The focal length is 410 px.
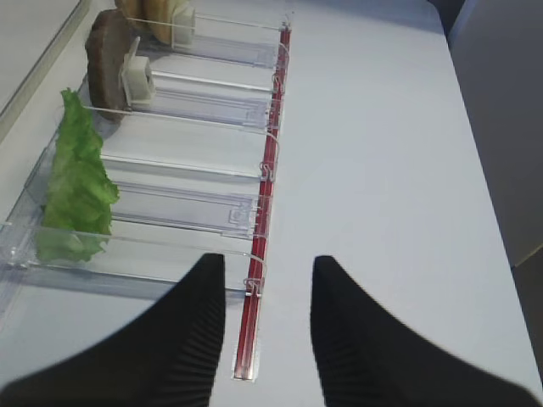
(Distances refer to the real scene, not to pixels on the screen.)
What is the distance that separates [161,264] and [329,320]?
9.02 inches

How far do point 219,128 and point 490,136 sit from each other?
16.70 inches

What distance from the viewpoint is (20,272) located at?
289 mm

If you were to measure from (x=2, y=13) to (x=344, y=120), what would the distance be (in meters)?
0.390

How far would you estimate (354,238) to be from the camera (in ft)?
1.096

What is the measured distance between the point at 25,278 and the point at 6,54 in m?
0.252

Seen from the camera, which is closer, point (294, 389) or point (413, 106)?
point (294, 389)

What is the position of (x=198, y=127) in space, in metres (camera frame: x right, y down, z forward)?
(-0.070, -0.059, 0.389)

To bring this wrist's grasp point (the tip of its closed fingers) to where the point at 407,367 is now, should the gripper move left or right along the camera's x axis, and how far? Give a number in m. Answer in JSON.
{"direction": "right", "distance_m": 0.021}

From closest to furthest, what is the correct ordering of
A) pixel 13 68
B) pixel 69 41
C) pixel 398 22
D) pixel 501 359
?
1. pixel 501 359
2. pixel 13 68
3. pixel 69 41
4. pixel 398 22

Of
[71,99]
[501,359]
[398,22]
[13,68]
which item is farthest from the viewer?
[398,22]

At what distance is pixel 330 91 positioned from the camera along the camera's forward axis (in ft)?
1.440

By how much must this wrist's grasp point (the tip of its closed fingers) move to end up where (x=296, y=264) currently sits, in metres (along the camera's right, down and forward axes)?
(0.018, 0.031, 0.193)

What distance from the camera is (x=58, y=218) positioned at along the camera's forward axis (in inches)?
10.72

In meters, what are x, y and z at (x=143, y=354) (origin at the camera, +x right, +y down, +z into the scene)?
(-0.021, 0.026, 0.066)

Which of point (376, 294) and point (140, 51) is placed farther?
point (140, 51)

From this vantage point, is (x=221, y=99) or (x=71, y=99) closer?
(x=71, y=99)

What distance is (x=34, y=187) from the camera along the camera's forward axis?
331 mm

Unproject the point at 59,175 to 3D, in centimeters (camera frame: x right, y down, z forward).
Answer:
(-13.6, -0.9, 26.6)

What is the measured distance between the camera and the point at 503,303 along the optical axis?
0.315 meters

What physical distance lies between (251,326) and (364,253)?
0.106 m

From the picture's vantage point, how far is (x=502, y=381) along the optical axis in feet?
0.199

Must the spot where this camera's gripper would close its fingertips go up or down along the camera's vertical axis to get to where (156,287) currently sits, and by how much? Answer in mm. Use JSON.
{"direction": "down", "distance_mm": 43}

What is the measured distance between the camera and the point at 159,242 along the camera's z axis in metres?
0.311

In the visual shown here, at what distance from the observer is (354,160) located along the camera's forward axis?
384 mm

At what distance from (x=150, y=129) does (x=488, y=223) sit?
1.016 feet

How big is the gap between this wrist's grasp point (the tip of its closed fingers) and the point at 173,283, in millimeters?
192
